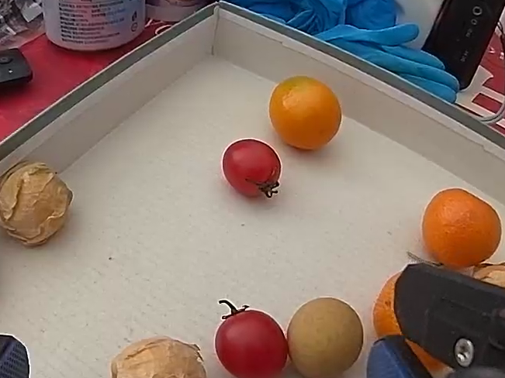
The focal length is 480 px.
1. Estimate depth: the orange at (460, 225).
Approx. 6.6 inches
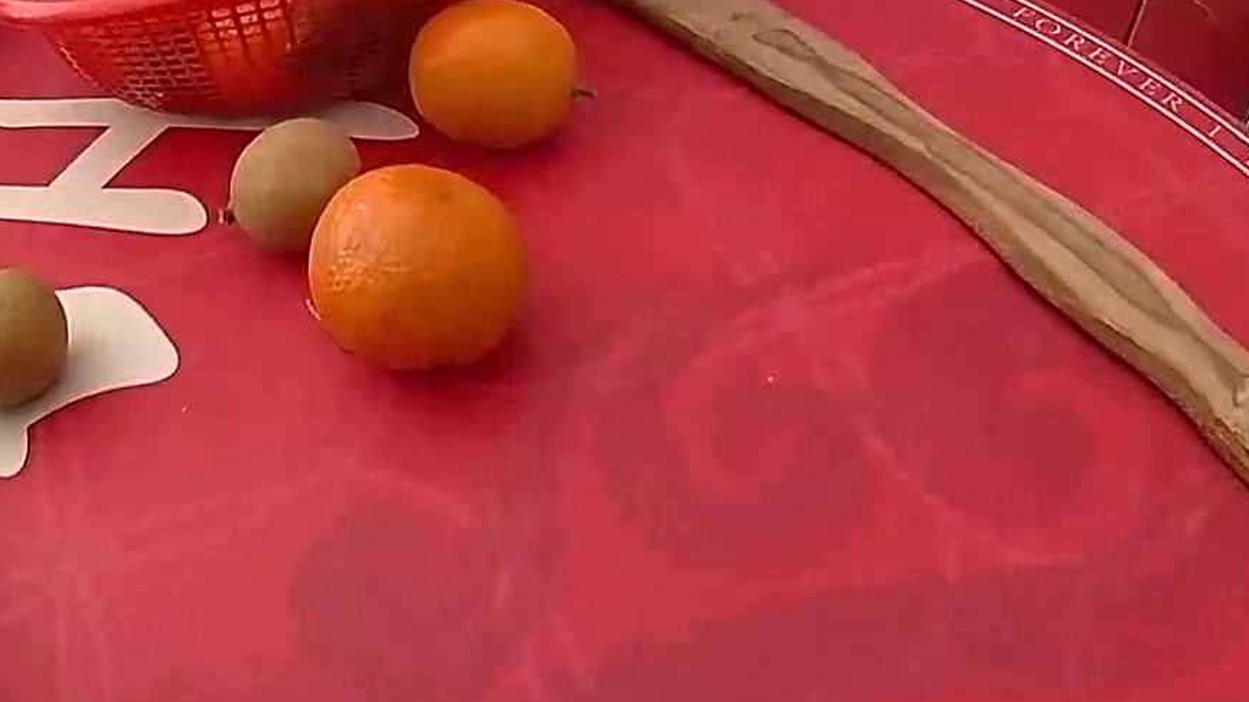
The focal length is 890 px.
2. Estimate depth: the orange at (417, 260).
Approx. 5.1 inches
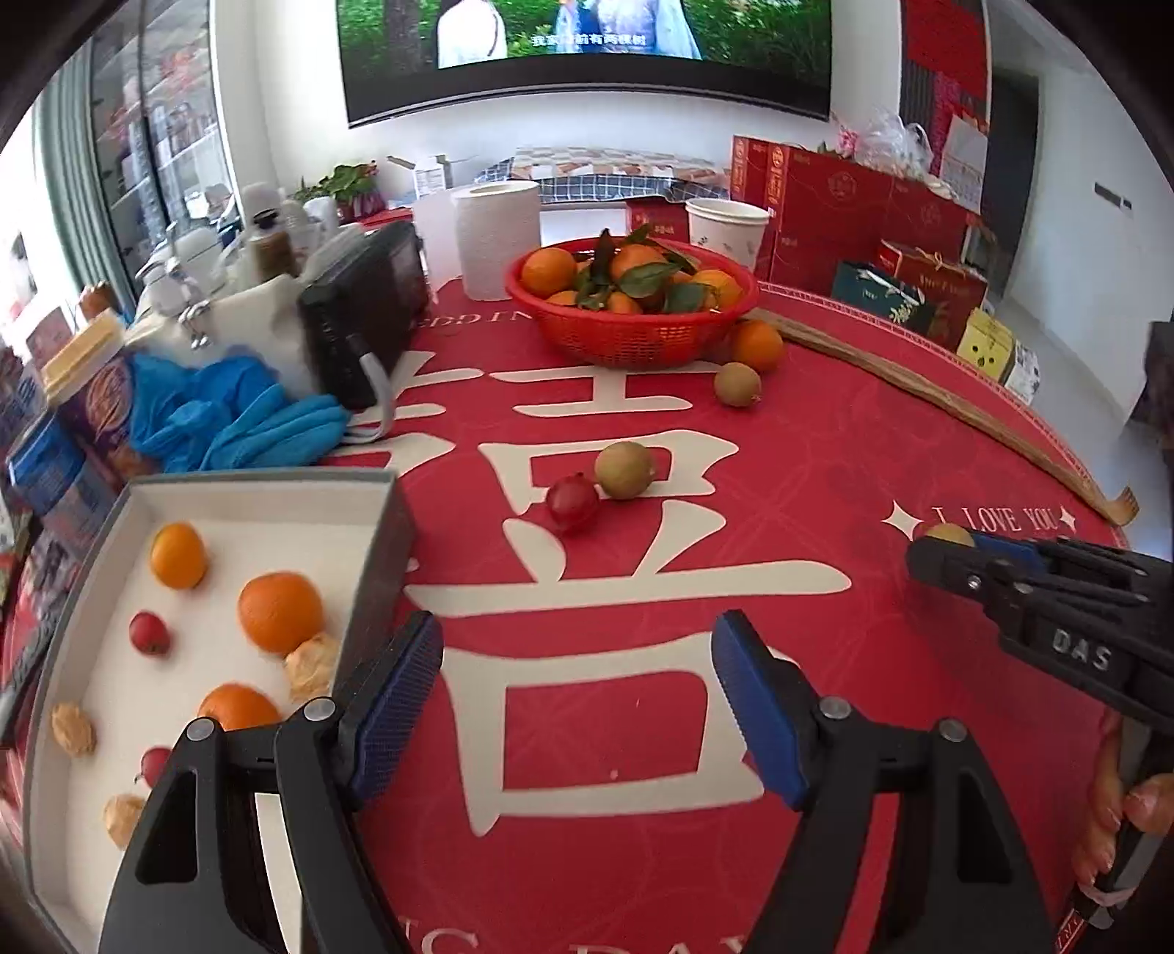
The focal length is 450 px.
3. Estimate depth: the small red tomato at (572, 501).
Approx. 7.2 inches
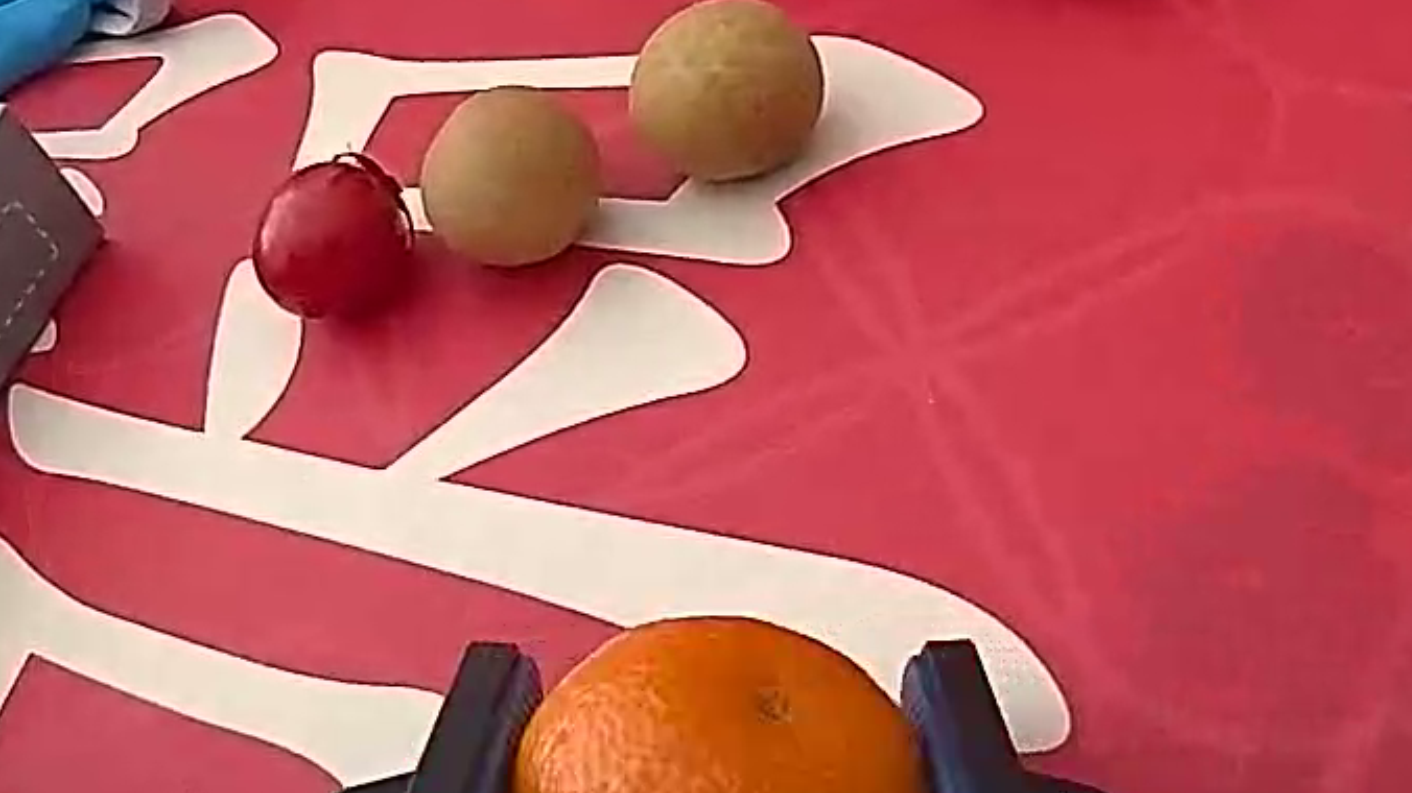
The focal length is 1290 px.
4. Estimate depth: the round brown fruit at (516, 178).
Approx. 6.8 inches
